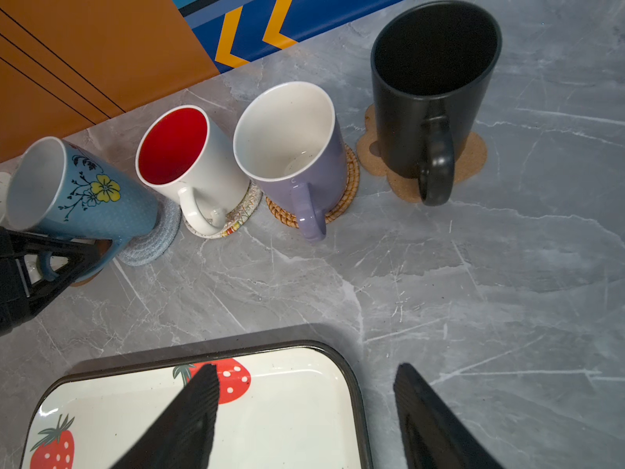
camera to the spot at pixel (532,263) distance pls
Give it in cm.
~21.0 centimetres
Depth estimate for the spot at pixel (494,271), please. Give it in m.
~0.216 metres
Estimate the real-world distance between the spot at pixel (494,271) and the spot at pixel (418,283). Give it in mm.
~59 millimetres
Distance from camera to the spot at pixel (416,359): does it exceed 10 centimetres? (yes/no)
Yes
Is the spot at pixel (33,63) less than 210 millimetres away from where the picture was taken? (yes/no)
No
